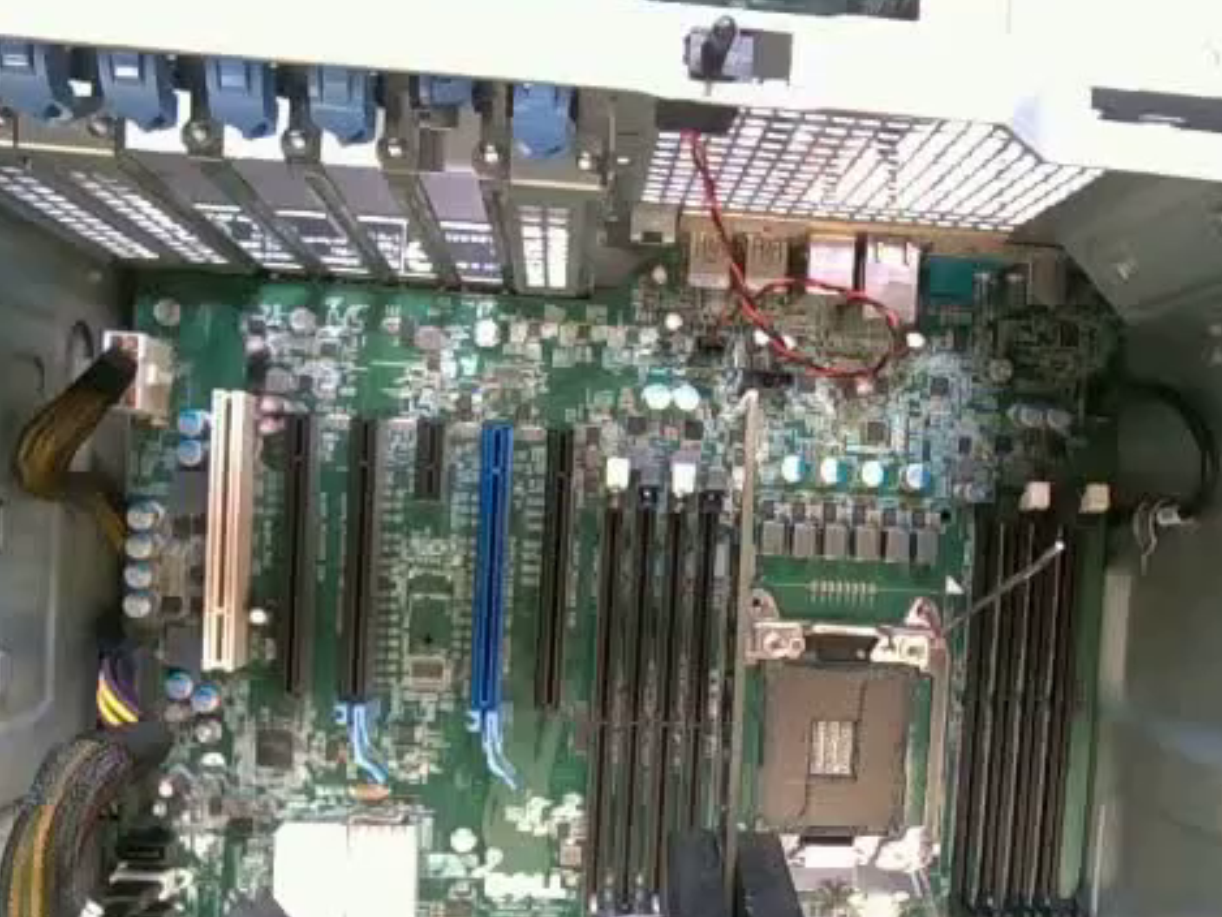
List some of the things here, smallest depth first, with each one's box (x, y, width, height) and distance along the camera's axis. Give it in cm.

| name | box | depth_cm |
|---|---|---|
| black yellow cable bundle | [13, 349, 122, 198] | 25.4 |
| black yellow cable bundle | [96, 656, 45, 71] | 28.9 |
| black memory slot | [279, 414, 39, 282] | 31.9 |
| black memory slot | [414, 417, 32, 83] | 32.3 |
| black memory slot | [336, 419, 47, 284] | 32.4 |
| black memory slot | [534, 427, 39, 282] | 32.5 |
| blue expansion slot | [469, 425, 47, 362] | 32.5 |
| black memory slot | [584, 498, 41, 401] | 33.2 |
| black memory slot | [683, 490, 39, 338] | 33.3 |
| black memory slot | [649, 500, 39, 391] | 33.7 |
| black memory slot | [612, 485, 47, 424] | 33.7 |
| black memory slot | [1037, 529, 52, 375] | 34.6 |
| black memory slot | [954, 508, 47, 409] | 34.8 |
| black memory slot | [1014, 521, 49, 388] | 34.8 |

